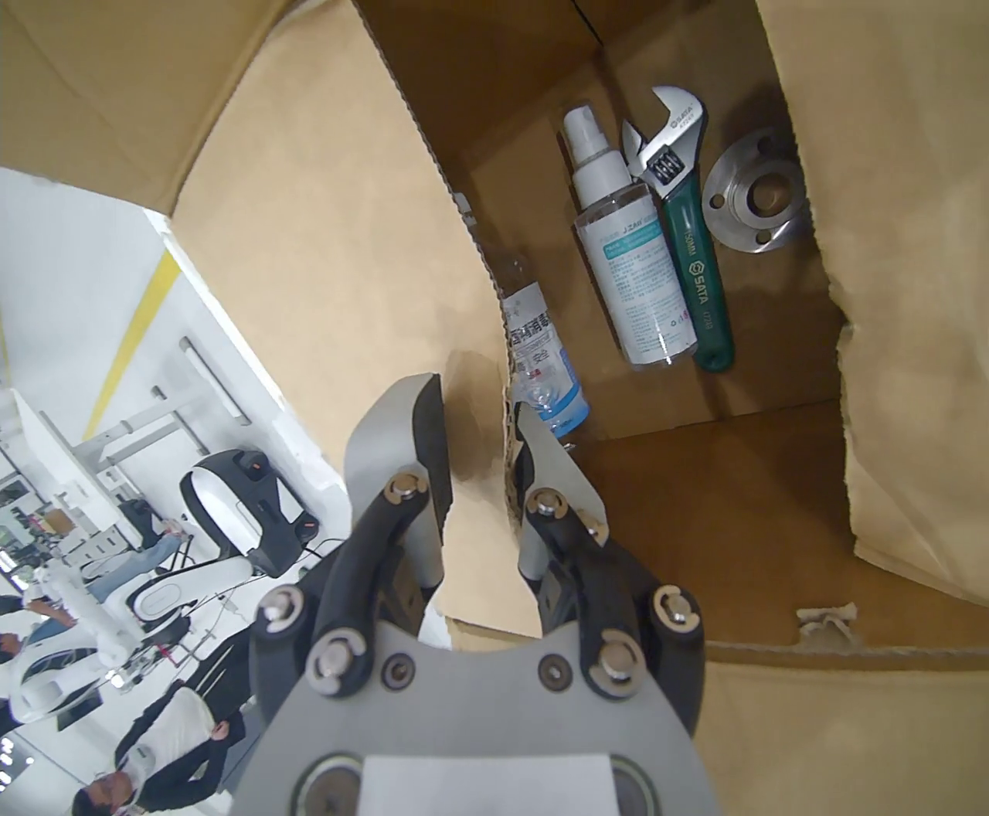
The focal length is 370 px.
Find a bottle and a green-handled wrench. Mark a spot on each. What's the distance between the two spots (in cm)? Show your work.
Bottle: at (620, 230), depth ≈ 18.8 cm
Green-handled wrench: at (664, 162), depth ≈ 17.7 cm
Gap across the image ≈ 3.6 cm
Depth gap = 18.8 - 17.7 = 1.1 cm
Total distance = sqrt(gap across the image^2 + depth gap^2) = sqrt(3.6^2 + 1.1^2) = 3.8 cm
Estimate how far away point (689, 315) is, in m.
0.21
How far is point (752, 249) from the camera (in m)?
0.17
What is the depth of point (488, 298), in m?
0.10
